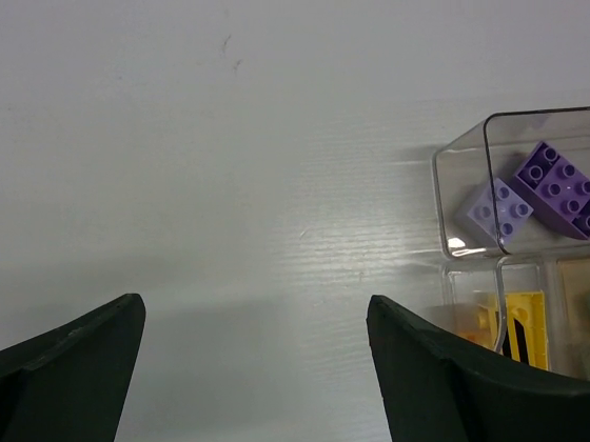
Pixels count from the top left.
the purple block located at (x=565, y=199) lateral displacement from the fingertips: Right by 7.6 inches.
TCP advance needed to reach the purple block located at (x=565, y=199): 4.4 inches.
